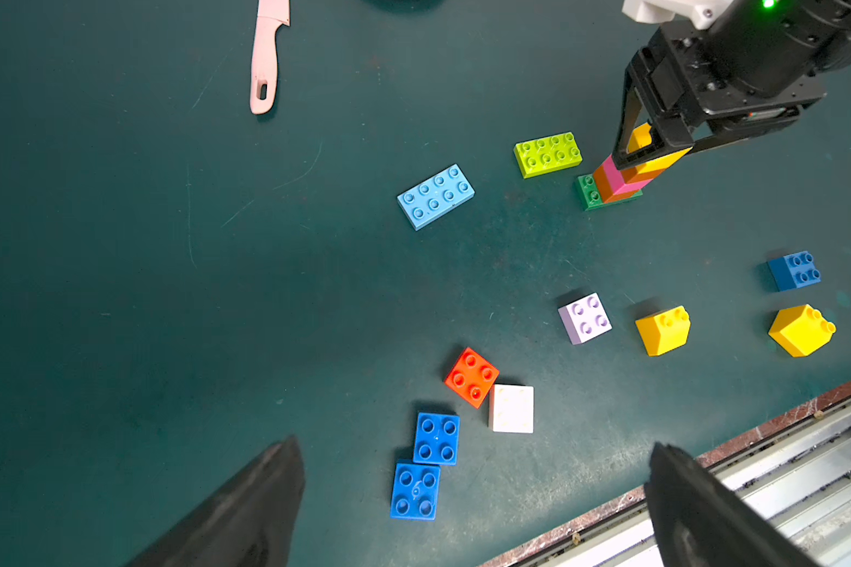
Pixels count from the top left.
> Sweeping the light-blue brick located at (429, 200) away from the yellow brick located at (803, 330) means moving it which way in the image, left or right?
Left.
> From the camera's view, would pushing the yellow brick located at (803, 330) on its right side make it slide toward the light-blue brick located at (429, 200)?
Yes.
> After turning the picture upside down, would the light-blue brick located at (429, 200) end up nearer the bottom edge than the yellow brick located at (803, 330)?
Yes.
